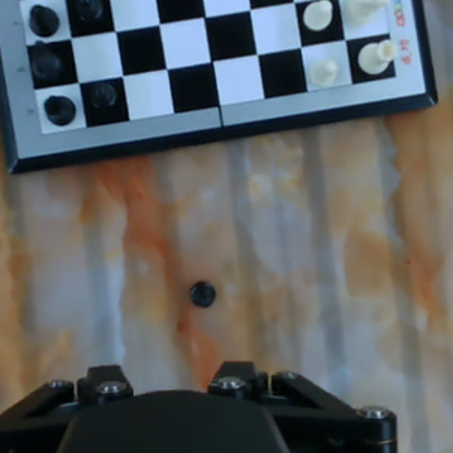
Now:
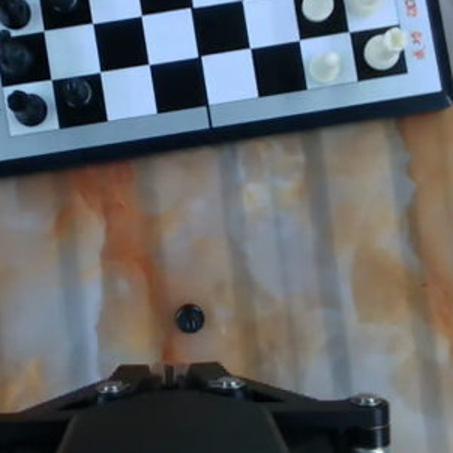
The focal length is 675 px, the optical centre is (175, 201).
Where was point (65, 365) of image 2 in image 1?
[92, 336]
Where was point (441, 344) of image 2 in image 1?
[421, 313]
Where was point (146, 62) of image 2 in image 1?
[164, 67]
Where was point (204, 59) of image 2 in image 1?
[216, 64]
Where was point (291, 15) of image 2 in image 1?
[294, 24]
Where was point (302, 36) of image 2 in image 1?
[303, 44]
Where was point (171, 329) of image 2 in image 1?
[186, 303]
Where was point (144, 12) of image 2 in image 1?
[162, 21]
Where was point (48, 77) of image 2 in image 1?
[76, 80]
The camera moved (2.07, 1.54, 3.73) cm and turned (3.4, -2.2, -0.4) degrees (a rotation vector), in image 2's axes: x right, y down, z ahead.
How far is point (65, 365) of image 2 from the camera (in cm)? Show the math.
Same point in image 1: (92, 336)
Lens distortion: small
Corrected for the turn = (92, 336) rotated by (-3.4, 2.2, 0.4) degrees = (116, 377)
Disparity in x = 116 - 65 = 51 px
Pixels from centre = 116 - 175 = -59 px
Depth = (focal length * move right - pixels from centre * move ahead) / disparity = (675 * 2.07 - (-59) * 3.73) / 51 = (1397.25 - (-220.07)) / 51 = 1617.32 / 51 = 31.7 cm
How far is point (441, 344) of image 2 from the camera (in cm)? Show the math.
Same point in image 1: (421, 313)
Lens distortion: small
Corrected for the turn = (421, 313) rotated by (-3.4, 2.2, 0.4) degrees = (453, 359)
Disparity in y = 359 - 344 = 15 px
Pixels from centre = 359 - 201 = 158 px
Depth = (focal length * move down - pixels from centre * move ahead) / disparity = (675 * 1.54 - 158 * 3.73) / 15 = (1039.5 - 589.34) / 15 = 450.16 / 15 = 30.0 cm
